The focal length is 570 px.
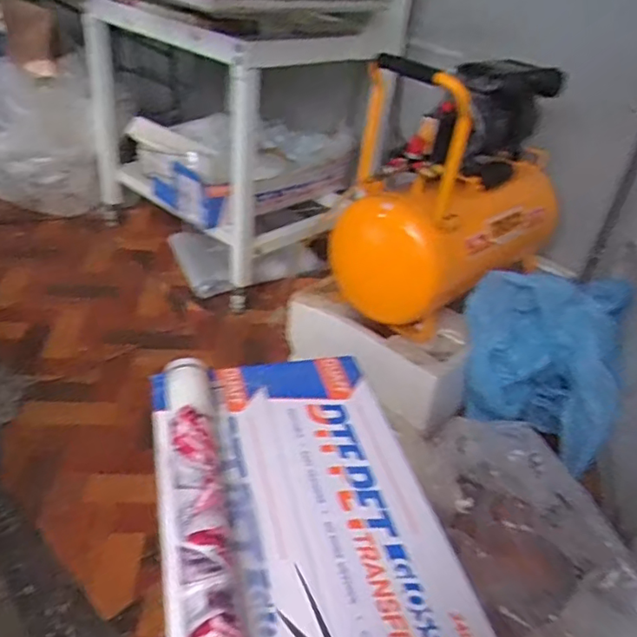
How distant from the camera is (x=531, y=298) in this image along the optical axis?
51.24 inches

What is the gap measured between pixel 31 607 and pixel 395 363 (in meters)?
0.86

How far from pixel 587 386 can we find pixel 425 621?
0.93 meters

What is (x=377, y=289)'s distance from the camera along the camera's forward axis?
137.3cm

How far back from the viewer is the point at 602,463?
1.24 metres

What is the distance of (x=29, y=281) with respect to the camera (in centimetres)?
188.2

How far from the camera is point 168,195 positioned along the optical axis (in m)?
1.92

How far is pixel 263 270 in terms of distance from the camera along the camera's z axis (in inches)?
72.17

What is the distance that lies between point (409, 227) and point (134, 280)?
3.297 feet

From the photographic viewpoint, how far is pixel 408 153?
1.21 m

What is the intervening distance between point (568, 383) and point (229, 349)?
35.39 inches

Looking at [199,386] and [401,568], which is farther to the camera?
[199,386]

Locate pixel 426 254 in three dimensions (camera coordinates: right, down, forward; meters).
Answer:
(0.238, -0.140, 1.263)

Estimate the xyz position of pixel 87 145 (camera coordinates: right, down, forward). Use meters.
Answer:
(-0.841, -0.630, 2.088)

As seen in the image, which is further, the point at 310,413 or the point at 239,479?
the point at 310,413

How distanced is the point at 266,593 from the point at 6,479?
90.5cm

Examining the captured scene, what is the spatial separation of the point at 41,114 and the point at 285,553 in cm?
193.3

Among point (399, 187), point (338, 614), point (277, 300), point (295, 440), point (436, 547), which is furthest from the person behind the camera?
point (277, 300)

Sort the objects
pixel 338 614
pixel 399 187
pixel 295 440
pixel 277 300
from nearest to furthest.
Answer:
1. pixel 338 614
2. pixel 295 440
3. pixel 399 187
4. pixel 277 300

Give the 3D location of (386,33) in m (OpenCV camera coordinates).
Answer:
(0.204, -0.855, 1.721)

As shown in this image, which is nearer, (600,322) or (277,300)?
(600,322)

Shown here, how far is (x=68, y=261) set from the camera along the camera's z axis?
1.98 m

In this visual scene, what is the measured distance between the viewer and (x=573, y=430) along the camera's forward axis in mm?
1372
